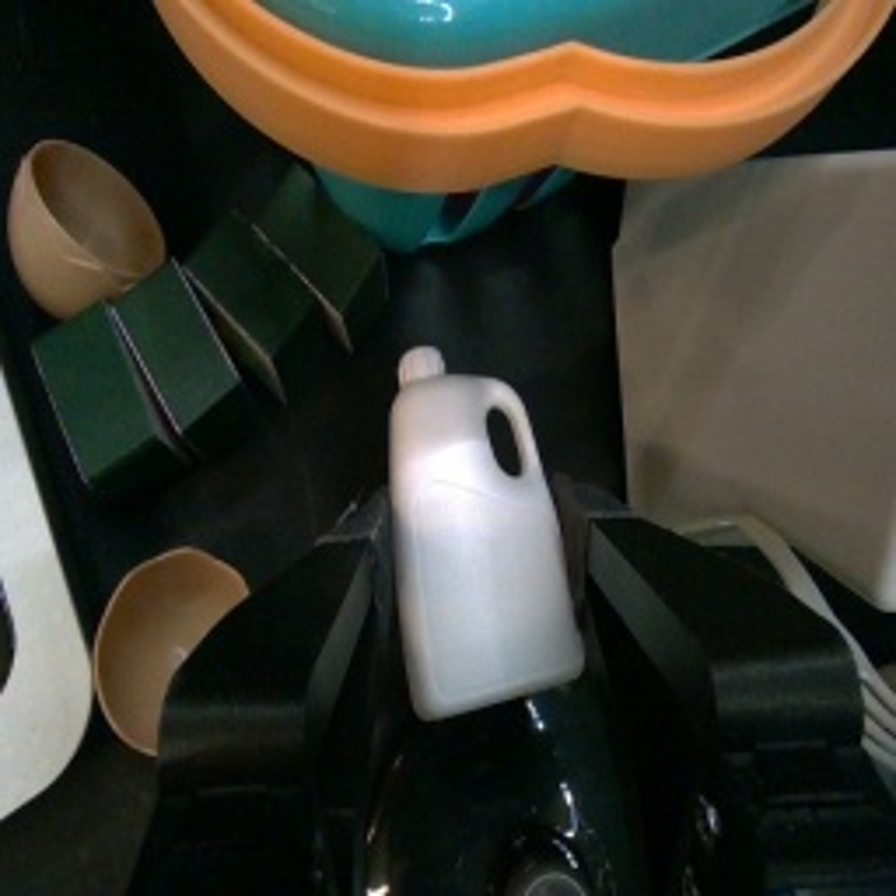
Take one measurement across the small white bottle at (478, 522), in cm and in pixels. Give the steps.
Physical size ≈ 3.6 cm
Endpoints: (397, 539), (551, 508)
Size in the image = √((551 - 397)² + (539 - 508)²) = 157 px
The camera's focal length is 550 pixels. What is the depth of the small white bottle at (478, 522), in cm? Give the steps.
Distance from the camera = focal length · physical size / size in the image = 550 · 3.6 / 157 = 12.6 cm
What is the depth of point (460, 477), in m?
0.126
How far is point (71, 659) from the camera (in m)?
0.142
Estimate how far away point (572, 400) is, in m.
0.213
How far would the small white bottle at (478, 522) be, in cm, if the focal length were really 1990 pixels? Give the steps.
Distance from the camera = focal length · physical size / size in the image = 1990 · 3.6 / 157 = 45.6 cm
